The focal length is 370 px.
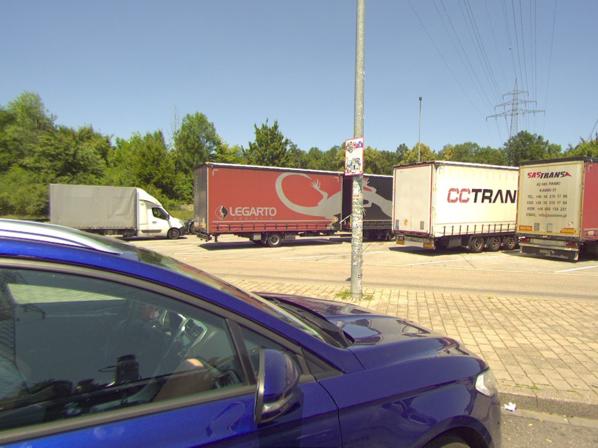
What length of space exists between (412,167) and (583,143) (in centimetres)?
3484

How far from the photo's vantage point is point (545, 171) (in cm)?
1499

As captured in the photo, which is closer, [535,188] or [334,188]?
[535,188]

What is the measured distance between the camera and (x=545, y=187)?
1499 cm

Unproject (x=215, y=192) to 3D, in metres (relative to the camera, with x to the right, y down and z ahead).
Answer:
(-3.94, -1.42, 17.59)

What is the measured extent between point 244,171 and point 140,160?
23.2 m

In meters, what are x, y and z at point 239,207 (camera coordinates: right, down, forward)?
(-2.95, -0.78, 18.19)

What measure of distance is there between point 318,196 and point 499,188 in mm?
9165

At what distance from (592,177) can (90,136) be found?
160 ft

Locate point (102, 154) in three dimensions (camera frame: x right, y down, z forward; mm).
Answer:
(-23731, -8057, 45124)

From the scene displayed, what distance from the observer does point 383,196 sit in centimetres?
2272

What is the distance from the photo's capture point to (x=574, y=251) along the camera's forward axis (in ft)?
56.3

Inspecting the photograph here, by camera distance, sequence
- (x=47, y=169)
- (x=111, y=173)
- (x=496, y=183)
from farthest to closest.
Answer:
1. (x=111, y=173)
2. (x=47, y=169)
3. (x=496, y=183)

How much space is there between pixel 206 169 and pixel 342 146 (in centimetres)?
1197

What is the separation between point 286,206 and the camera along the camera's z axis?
19.5 m

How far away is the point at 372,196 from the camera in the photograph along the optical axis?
22.3 meters

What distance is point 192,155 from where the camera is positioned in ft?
136

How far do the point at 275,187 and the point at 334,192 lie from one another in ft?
12.0

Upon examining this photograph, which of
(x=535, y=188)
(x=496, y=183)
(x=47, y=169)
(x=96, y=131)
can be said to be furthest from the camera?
(x=96, y=131)

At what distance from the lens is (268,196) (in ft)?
62.2

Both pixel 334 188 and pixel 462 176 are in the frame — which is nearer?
pixel 462 176

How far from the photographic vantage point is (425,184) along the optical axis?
52.1ft

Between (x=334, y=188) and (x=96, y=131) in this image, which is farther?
(x=96, y=131)
